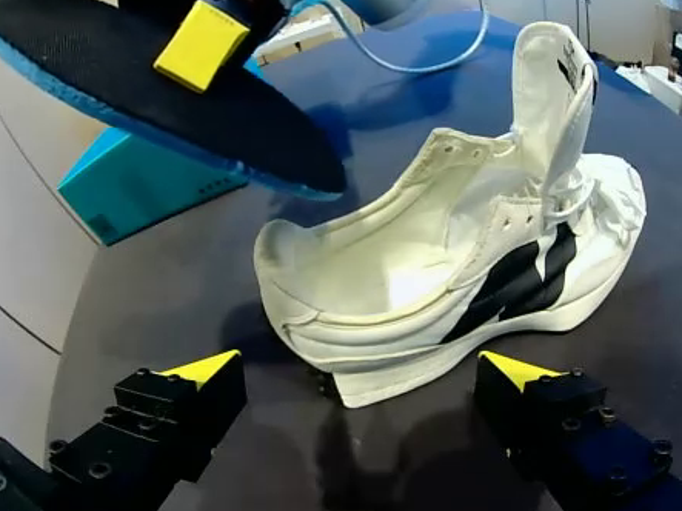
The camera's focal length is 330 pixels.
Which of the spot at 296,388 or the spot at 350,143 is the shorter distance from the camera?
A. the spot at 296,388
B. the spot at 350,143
A
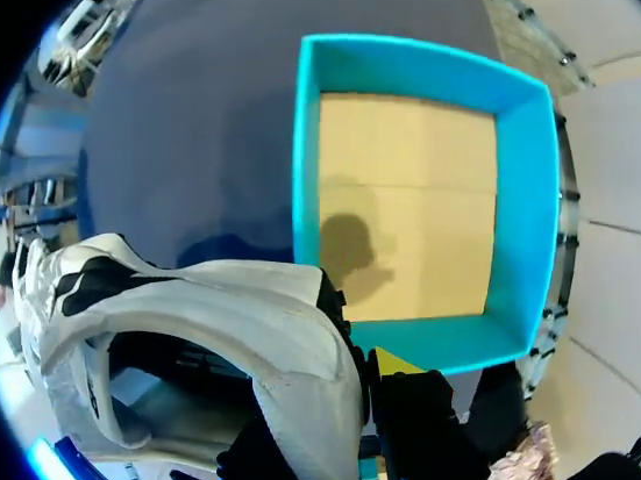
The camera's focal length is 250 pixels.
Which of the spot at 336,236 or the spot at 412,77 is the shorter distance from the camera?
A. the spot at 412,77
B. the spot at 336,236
A
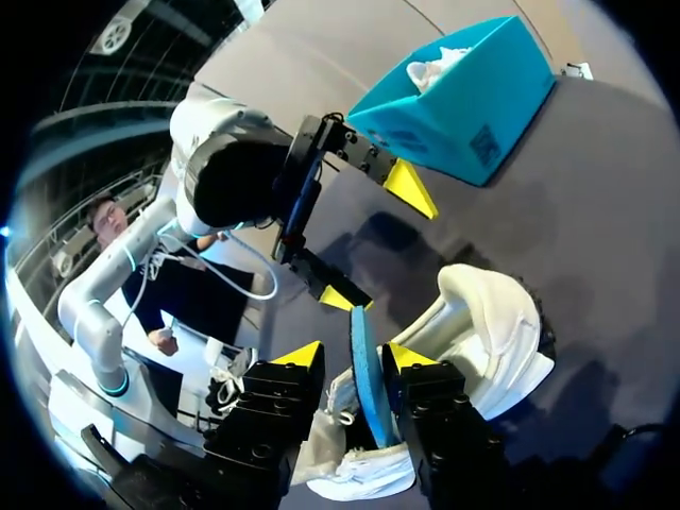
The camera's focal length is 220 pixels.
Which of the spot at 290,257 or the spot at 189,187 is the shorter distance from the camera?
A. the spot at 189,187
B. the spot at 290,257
A
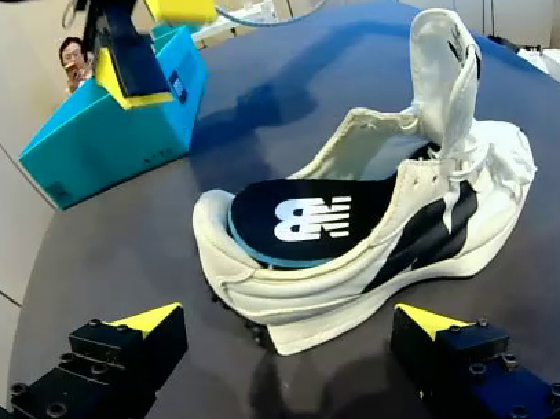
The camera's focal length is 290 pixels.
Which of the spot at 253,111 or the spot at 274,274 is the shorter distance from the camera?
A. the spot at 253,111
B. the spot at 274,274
B
